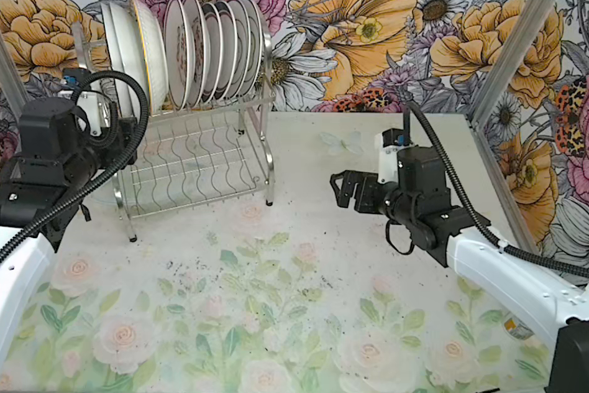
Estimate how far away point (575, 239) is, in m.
0.931
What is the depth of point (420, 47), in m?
1.127
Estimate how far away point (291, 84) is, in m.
1.206
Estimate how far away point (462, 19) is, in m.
1.067
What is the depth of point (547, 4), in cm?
99.4
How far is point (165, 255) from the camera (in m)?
0.983
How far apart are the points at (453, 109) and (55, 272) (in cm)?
107.9
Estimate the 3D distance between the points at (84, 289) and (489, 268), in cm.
72.2
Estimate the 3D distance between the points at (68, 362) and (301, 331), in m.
0.427
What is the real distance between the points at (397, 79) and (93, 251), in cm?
84.1
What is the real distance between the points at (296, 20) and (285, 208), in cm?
42.5
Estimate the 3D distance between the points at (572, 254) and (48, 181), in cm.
98.7
